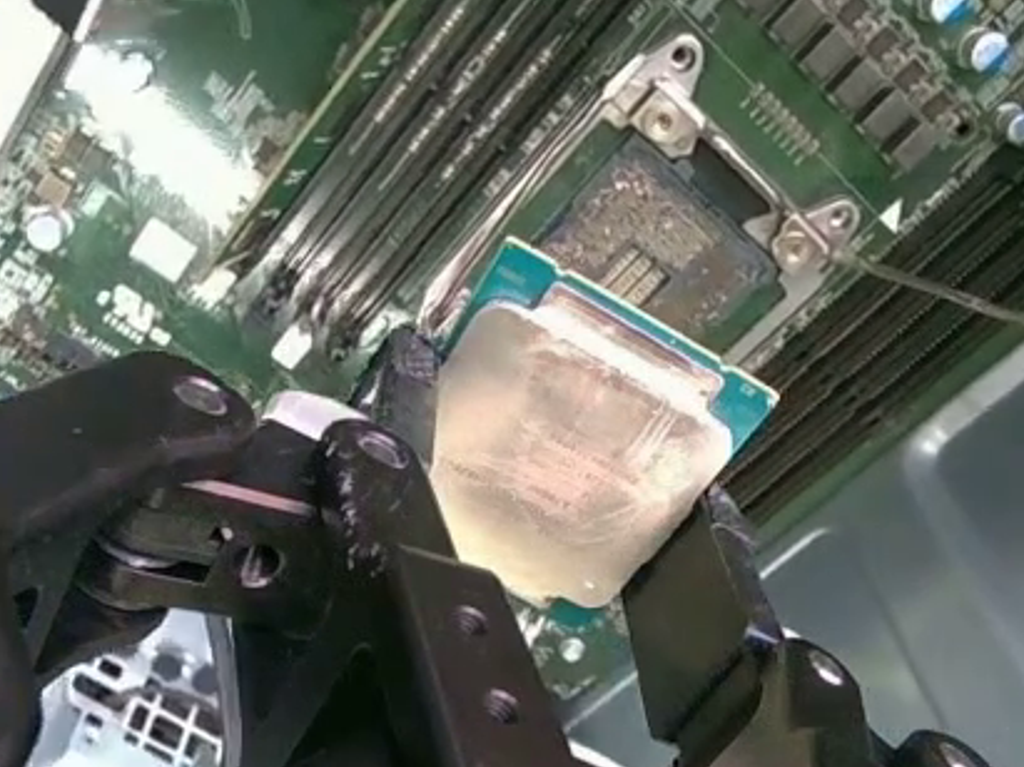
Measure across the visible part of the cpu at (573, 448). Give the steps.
Real span ≈ 4.2 cm
Edges: (441, 368), (686, 517)
Span in the image = √((686 − 441)² + (517 − 368)²) = 287 px
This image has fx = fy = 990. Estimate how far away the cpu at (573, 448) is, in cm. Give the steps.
Distance from the camera = focal length × real span / span in the image = 990 × 4.2 / 287 = 14.5 cm
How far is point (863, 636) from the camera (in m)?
0.250
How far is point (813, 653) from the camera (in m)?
0.123
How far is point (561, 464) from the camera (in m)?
0.143
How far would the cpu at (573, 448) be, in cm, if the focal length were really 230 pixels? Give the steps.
Distance from the camera = focal length × real span / span in the image = 230 × 4.2 / 287 = 3.4 cm
